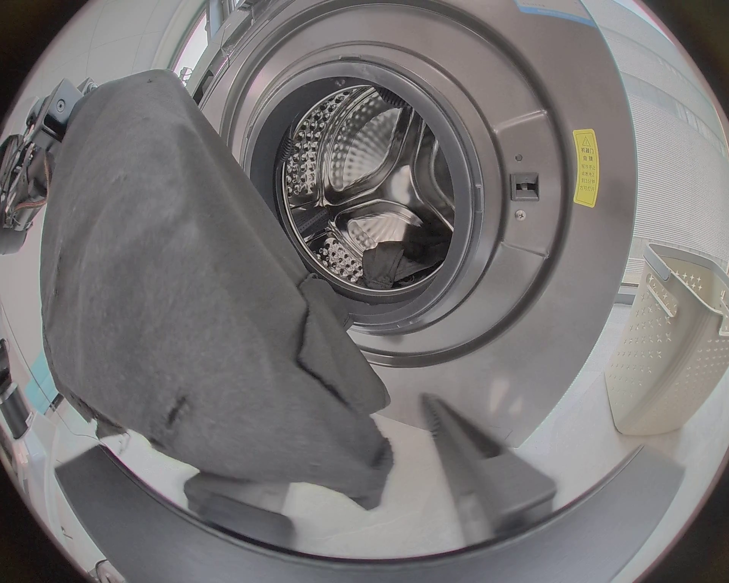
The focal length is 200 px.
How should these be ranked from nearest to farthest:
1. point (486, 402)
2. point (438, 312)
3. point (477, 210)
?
point (477, 210) → point (438, 312) → point (486, 402)

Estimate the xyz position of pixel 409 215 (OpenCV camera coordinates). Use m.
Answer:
(0.104, -0.178, 0.440)

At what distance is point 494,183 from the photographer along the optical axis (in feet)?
0.40

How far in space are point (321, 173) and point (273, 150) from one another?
0.29 meters

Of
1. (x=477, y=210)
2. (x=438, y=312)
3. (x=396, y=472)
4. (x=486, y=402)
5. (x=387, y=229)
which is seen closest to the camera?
(x=477, y=210)

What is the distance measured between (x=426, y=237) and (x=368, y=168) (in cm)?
21.9

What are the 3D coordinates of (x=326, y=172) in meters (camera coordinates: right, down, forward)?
(-0.109, -0.334, 0.500)

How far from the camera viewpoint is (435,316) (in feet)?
0.69

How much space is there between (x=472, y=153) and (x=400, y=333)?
209mm

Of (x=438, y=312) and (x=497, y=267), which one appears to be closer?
(x=497, y=267)

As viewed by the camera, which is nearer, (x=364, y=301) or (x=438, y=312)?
(x=438, y=312)

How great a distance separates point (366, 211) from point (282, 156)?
0.28 m

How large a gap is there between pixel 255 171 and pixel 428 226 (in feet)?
1.18

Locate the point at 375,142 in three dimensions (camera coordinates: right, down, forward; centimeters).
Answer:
(2.4, -34.8, 39.4)

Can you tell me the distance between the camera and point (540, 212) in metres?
0.11

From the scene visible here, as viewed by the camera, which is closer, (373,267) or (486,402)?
(486,402)

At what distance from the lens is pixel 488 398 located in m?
0.23

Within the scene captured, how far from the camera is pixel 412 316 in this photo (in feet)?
0.75

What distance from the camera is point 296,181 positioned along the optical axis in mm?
464

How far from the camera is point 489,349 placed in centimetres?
19.0

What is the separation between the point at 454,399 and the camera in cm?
26.3

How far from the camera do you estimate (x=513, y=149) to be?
3.97 inches

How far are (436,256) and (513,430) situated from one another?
337 millimetres
